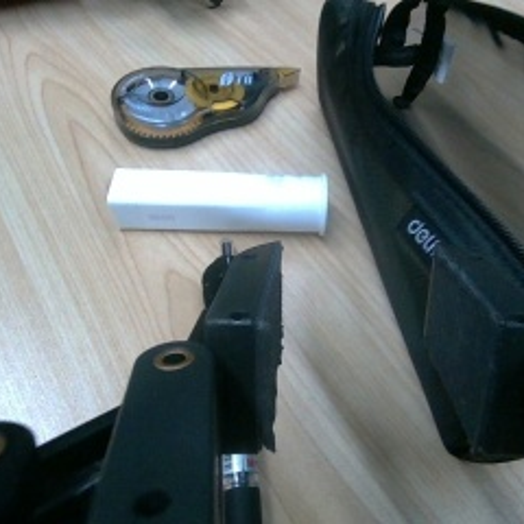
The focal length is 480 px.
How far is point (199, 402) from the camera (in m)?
0.061
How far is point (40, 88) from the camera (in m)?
0.253
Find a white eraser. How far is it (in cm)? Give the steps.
Location: (182, 201)
Opposite edges: (107, 198), (326, 204)
Size in the image = sqrt((326 - 107)**2 + (204 - 198)**2) = 219 px
Real size ~ 8.7 cm
Depth = focal length * real size / size in the image = 480 * 8.7 / 219 = 19.1 cm
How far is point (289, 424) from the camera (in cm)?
16.2
